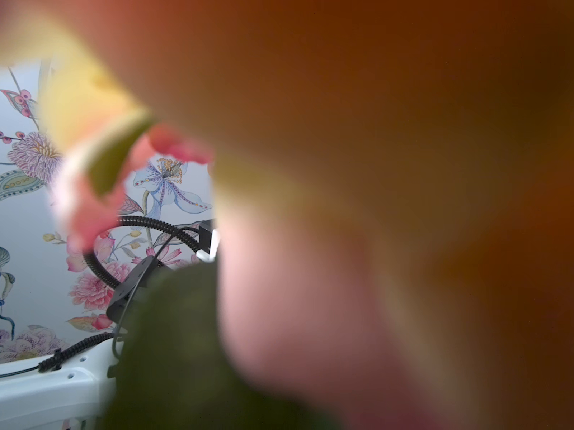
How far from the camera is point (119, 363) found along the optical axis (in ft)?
0.213

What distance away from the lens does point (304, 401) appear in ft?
0.184

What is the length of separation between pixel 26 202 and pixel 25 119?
146 millimetres

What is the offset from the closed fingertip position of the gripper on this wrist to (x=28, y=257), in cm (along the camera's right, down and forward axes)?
(-53.2, 3.3, 42.3)

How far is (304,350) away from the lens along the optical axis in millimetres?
58

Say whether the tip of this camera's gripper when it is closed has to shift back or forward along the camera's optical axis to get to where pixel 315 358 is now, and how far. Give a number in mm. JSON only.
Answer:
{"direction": "back", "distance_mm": 40}

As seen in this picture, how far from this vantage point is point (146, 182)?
0.585 metres

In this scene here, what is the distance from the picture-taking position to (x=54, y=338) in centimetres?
58.3

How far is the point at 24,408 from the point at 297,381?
0.363 metres

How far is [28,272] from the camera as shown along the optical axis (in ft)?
1.727

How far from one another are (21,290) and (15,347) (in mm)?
124

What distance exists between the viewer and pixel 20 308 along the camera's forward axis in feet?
1.767

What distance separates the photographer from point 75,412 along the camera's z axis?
0.274 m

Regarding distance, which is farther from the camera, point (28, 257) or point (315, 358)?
point (28, 257)

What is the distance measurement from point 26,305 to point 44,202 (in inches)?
8.45

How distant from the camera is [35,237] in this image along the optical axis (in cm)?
51.5

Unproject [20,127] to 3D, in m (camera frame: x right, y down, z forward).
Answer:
(-0.486, -0.150, 0.457)

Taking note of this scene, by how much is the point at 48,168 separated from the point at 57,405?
1.373 ft

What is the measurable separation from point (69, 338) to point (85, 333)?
0.030m

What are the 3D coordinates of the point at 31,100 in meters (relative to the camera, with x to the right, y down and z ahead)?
(-0.465, -0.195, 0.454)

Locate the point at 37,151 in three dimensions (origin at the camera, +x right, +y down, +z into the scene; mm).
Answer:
(-475, -113, 478)
